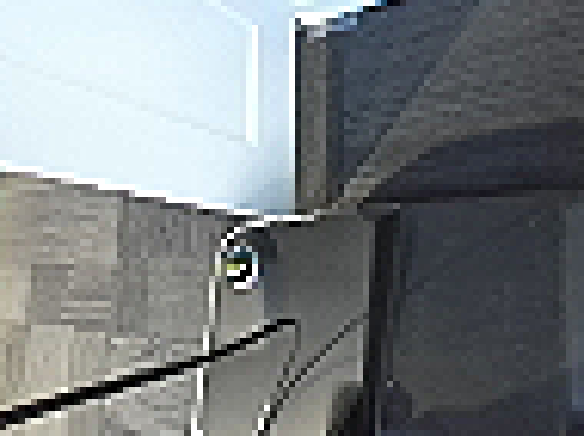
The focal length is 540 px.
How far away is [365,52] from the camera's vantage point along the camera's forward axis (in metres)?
0.94

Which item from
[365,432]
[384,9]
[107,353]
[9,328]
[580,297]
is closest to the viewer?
[580,297]

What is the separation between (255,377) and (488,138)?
48.4 cm

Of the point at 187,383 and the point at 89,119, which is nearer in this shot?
the point at 89,119

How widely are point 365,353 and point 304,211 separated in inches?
18.12

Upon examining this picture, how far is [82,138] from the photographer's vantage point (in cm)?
63.4

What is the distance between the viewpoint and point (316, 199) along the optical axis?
96.0 cm

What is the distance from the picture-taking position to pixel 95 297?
1.28 metres

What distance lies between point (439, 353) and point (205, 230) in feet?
2.17

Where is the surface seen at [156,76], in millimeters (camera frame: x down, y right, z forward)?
(-184, -174, 716)

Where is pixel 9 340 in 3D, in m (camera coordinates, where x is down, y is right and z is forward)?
(0.328, -0.748, 1.482)

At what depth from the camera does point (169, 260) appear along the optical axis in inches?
45.25

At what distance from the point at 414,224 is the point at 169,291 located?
68.5 centimetres

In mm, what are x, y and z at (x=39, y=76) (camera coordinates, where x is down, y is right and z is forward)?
(-153, -270, 603)

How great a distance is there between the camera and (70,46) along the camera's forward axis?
2.074 ft

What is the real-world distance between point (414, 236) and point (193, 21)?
0.44 metres

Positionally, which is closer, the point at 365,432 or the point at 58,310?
the point at 365,432

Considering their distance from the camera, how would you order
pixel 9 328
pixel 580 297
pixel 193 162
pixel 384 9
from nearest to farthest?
1. pixel 580 297
2. pixel 193 162
3. pixel 384 9
4. pixel 9 328

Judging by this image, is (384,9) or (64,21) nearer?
(64,21)

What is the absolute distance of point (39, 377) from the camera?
137.7 cm

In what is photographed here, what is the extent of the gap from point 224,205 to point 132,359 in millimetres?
562

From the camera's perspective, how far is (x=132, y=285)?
1210 mm

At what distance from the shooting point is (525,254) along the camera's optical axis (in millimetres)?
508
